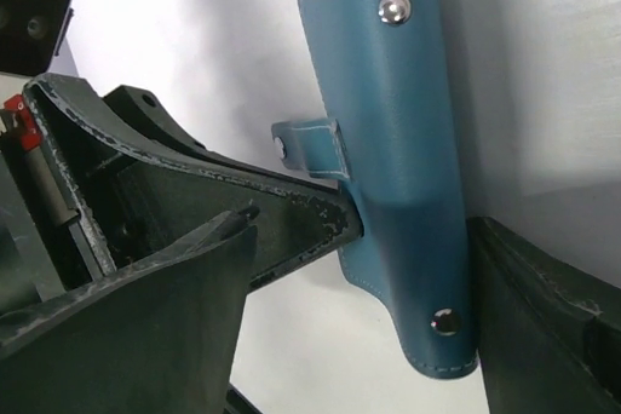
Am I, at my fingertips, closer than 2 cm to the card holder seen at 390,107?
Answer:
No.
